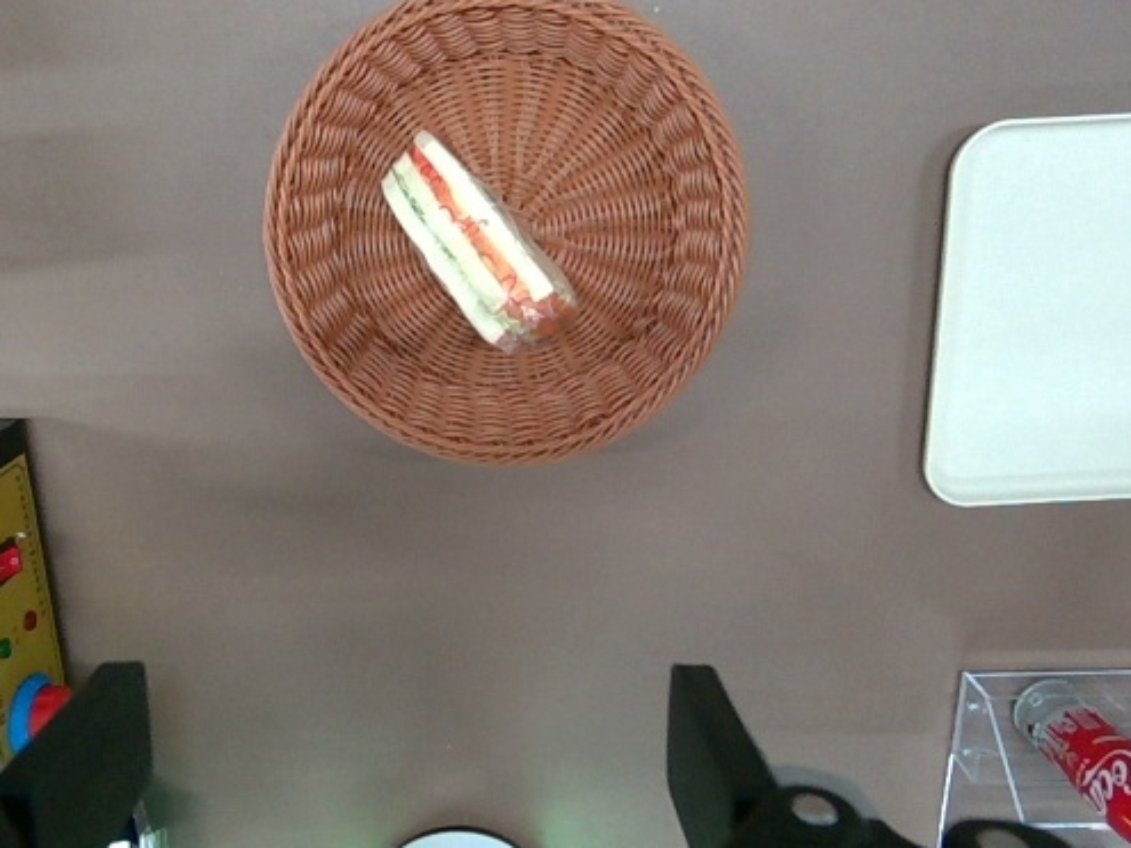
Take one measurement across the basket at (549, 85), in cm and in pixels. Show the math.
Actual size ≈ 28.8 cm
Opposite edges: (266, 219), (746, 219)
Size in pixels = 746 - 266 = 480 px
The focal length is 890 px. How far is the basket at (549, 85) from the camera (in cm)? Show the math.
Distance = focal length · actual size / size in pixels = 890 · 28.8 / 480 = 53.4 cm
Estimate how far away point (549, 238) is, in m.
0.57
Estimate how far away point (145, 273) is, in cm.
60.2
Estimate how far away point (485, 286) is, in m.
0.48
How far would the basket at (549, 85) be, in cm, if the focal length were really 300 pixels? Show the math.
Distance = focal length · actual size / size in pixels = 300 · 28.8 / 480 = 18.0 cm
